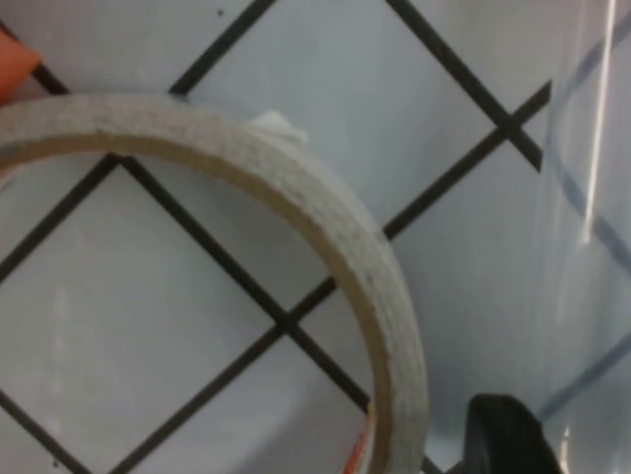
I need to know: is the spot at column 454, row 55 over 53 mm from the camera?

Yes.

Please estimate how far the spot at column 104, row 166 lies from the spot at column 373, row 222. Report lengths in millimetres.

48 mm.

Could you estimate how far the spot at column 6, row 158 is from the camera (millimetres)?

111 mm.

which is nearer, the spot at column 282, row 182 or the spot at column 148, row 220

The spot at column 282, row 182.

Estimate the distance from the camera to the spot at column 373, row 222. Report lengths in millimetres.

129 mm.

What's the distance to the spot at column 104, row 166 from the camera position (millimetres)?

134 mm.

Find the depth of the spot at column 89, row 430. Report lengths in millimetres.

143 mm.

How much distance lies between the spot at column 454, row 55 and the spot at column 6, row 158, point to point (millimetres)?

72 mm.

